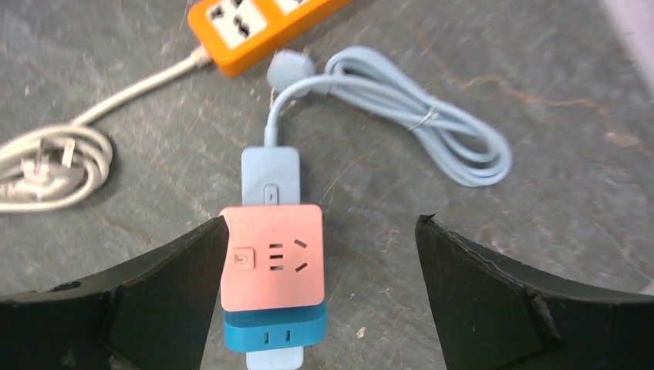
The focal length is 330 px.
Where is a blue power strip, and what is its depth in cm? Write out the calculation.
Pixel: (282, 327)
Opposite edges: (224, 333), (326, 322)
Apparent span = √((326 - 224)² + (333 - 322)²) = 103 px
Real span ≈ 6.1 cm
Depth = focal length · real span / apparent span = 330 · 6.1 / 103 = 19.5 cm
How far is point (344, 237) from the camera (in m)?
0.290
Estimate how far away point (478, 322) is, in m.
0.090
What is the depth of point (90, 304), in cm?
6.2
